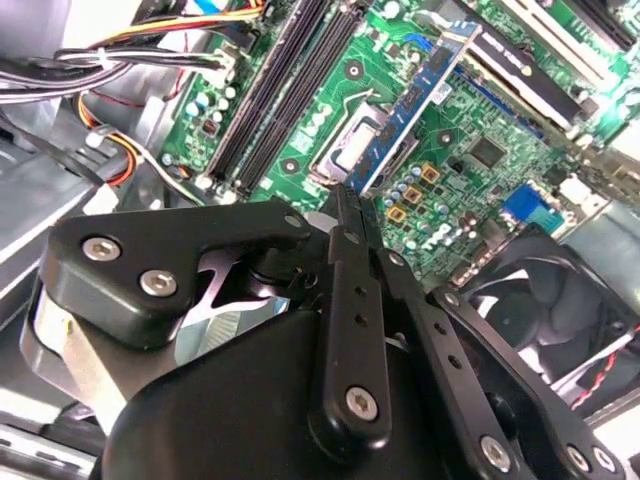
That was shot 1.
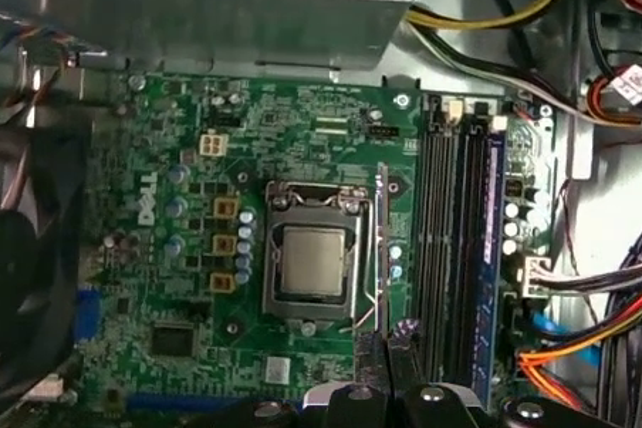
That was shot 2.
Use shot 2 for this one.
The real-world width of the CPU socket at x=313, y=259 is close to 4.4 centimeters.
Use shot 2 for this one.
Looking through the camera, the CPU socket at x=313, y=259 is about 27.5 centimeters away.
